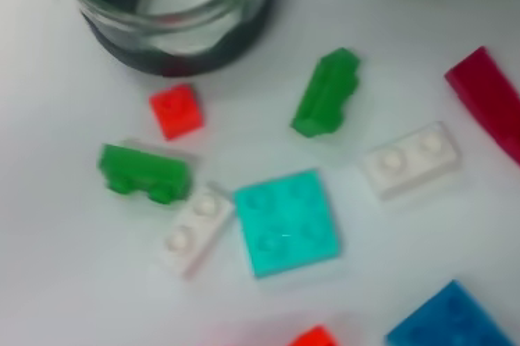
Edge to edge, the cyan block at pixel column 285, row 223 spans 33 mm.
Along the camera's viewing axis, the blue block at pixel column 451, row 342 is 278 mm out.
